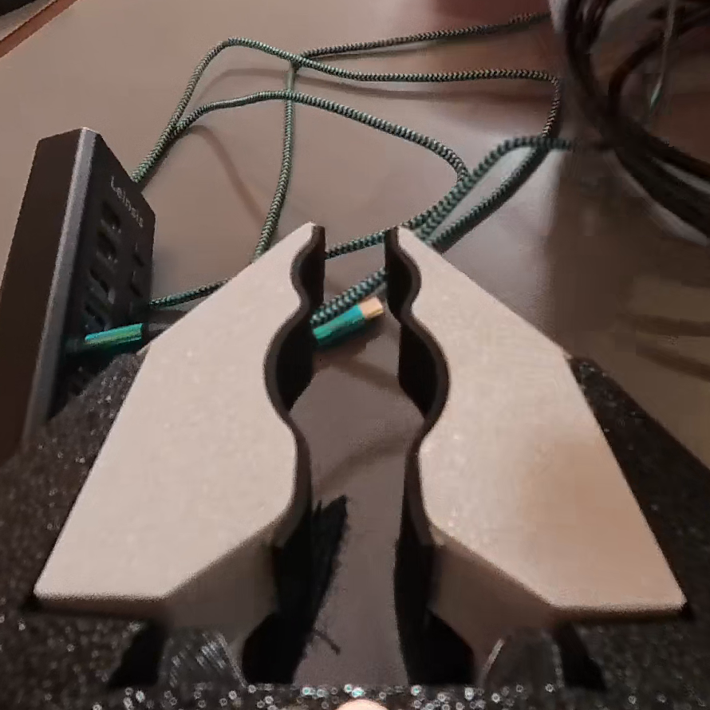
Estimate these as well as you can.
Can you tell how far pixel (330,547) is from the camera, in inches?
7.0 in
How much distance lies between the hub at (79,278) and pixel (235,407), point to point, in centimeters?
12.2 cm
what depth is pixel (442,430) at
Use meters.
0.084 m
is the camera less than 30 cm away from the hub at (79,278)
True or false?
true
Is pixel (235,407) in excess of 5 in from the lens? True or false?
false
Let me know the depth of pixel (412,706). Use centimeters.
5.5 cm
